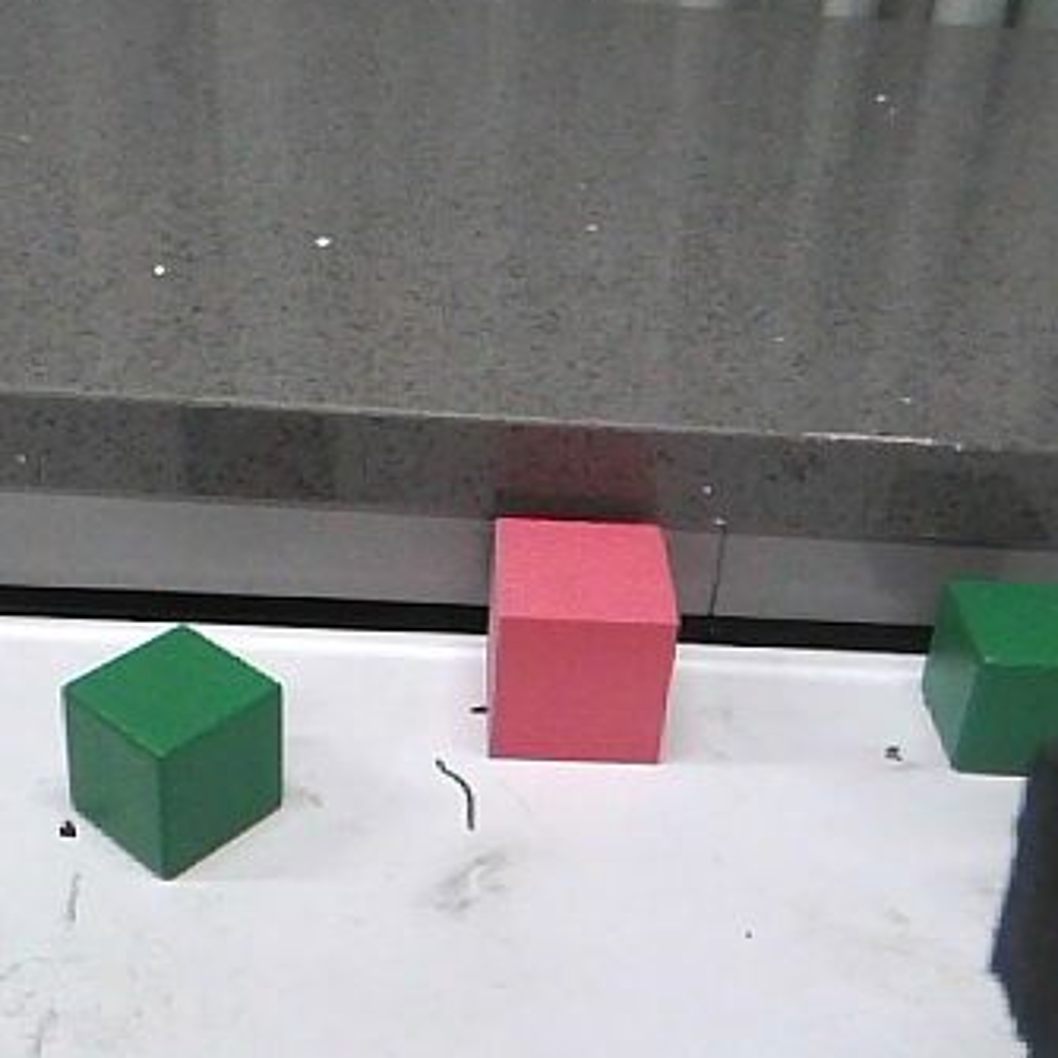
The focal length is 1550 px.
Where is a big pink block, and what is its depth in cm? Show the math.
Location: (585, 614)
Endpoints: (577, 760), (588, 524)
Apparent span = √((588 − 577)² + (760 − 524)²) = 236 px
Physical span ≈ 8.1 cm
Distance = focal length × physical span ÷ apparent span = 1550 × 8.1 ÷ 236 = 53.2 cm
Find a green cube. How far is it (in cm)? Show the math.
Location: (172, 731)
Endpoints: (77, 810), (271, 680)
Apparent span = √((271 − 77)² + (810 − 680)²) = 234 px
Physical span ≈ 7.4 cm
Distance = focal length × physical span ÷ apparent span = 1550 × 7.4 ÷ 234 = 49.0 cm
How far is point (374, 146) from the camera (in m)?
0.775
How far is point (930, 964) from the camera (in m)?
0.461
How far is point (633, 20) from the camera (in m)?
1.033
